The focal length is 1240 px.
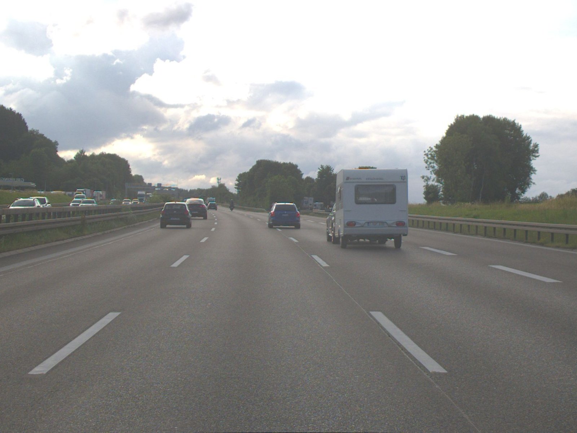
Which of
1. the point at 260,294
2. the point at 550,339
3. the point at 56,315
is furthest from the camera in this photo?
the point at 260,294

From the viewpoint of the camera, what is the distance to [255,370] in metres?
11.1

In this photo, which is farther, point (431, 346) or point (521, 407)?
point (431, 346)

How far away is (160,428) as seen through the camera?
817 cm

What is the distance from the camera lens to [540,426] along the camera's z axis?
8.33 m

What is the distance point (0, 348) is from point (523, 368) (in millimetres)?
5254

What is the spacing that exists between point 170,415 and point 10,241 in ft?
85.5

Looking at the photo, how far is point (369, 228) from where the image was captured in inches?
1458

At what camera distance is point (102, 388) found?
9843 mm

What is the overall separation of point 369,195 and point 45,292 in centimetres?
1830

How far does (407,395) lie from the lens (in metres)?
9.62

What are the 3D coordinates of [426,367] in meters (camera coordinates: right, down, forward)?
(1.25, 1.36, 11.23)

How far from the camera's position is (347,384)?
1018 cm

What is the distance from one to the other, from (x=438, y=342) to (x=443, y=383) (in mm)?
2971

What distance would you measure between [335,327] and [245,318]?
1529mm

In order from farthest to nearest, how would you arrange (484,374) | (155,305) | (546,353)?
(155,305)
(546,353)
(484,374)

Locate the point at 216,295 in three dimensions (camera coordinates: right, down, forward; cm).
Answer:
(-112, 122, 1929)

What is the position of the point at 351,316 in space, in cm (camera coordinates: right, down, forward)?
(83, 129, 1611)

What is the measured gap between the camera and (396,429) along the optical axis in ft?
26.7

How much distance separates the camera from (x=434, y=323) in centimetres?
1520

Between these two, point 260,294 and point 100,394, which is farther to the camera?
point 260,294

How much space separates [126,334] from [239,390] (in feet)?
14.2

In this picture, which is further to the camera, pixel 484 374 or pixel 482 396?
pixel 484 374
